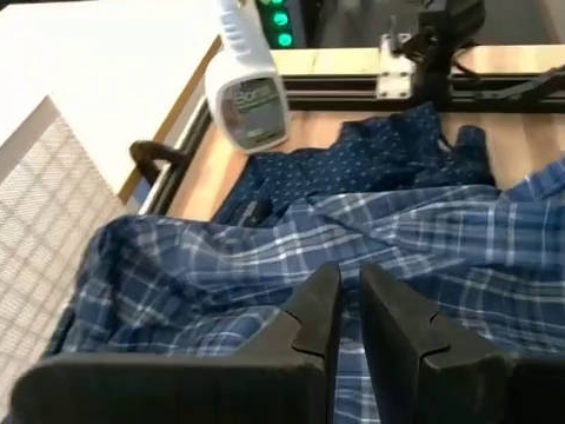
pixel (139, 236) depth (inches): 17.0
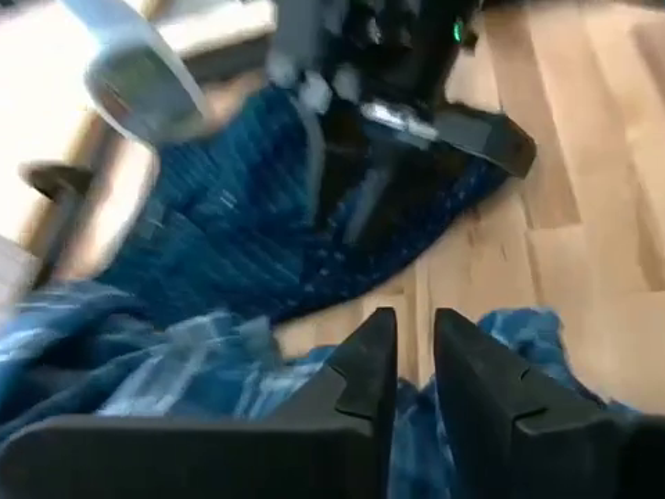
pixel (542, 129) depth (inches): 15.6
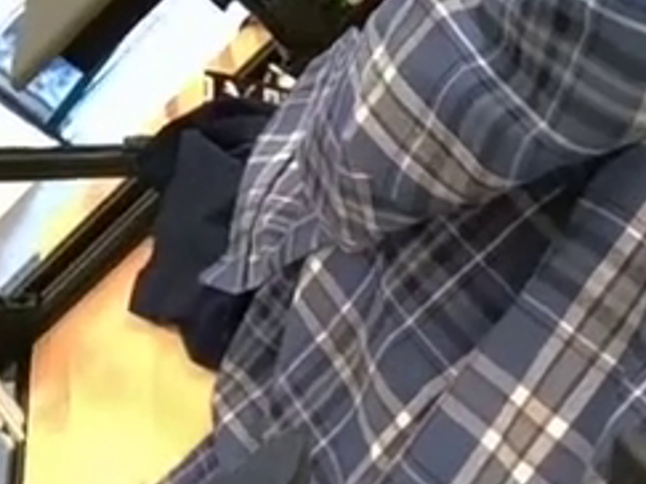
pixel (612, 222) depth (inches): 11.0
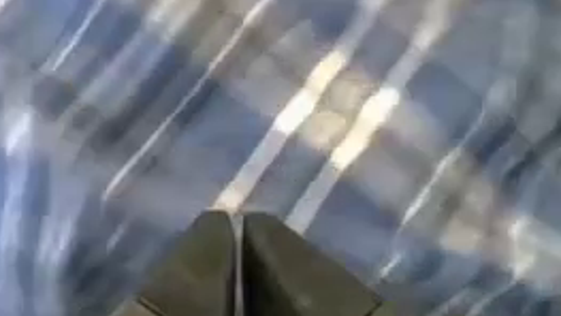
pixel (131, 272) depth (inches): 8.2
